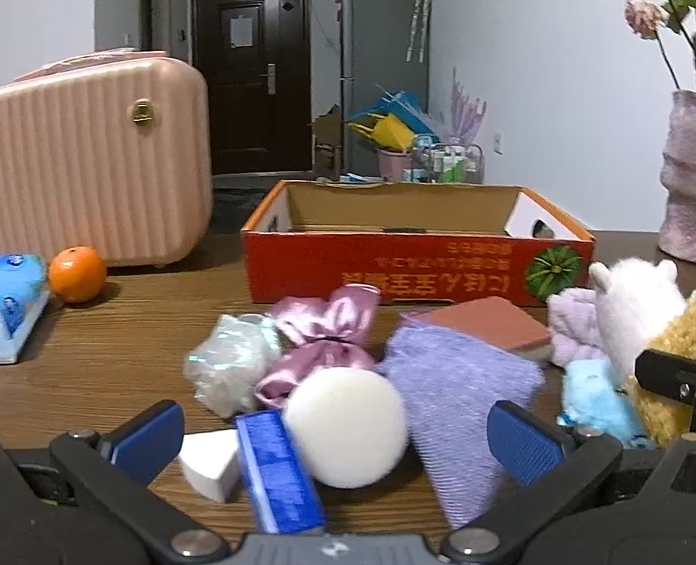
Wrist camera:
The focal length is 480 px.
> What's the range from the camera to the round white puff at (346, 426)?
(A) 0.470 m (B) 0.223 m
(B) 0.223 m
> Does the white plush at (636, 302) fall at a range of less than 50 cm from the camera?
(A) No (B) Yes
(B) Yes
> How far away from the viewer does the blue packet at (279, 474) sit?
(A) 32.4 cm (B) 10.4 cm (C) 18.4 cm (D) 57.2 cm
(C) 18.4 cm
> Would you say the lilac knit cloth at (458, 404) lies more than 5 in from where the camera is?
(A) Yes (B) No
(A) Yes
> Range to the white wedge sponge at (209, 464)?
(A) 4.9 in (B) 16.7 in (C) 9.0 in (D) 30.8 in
(C) 9.0 in
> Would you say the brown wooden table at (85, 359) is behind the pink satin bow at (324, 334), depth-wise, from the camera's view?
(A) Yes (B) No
(A) Yes
